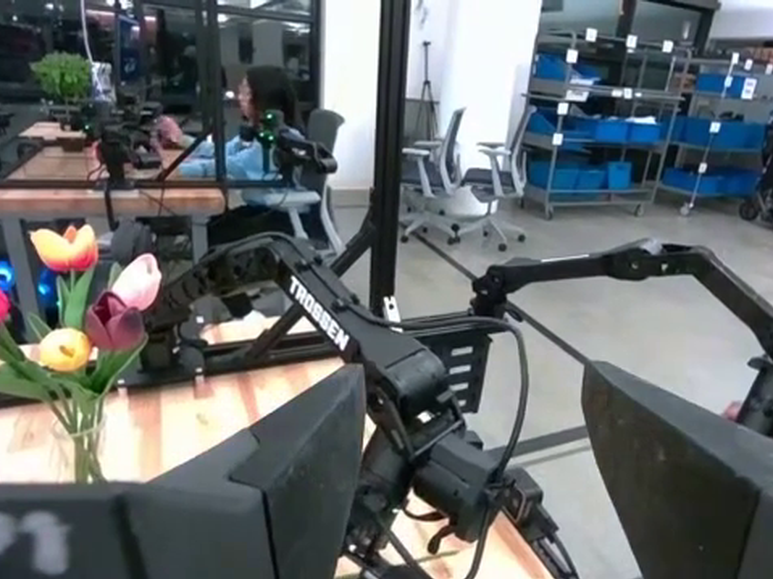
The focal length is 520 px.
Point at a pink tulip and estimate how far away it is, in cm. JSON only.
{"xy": [134, 287], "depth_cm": 40.9}
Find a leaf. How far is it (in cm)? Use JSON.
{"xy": [81, 289], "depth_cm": 50.1}
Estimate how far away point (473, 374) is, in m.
1.06
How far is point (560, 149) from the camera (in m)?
5.22
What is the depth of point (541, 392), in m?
2.49
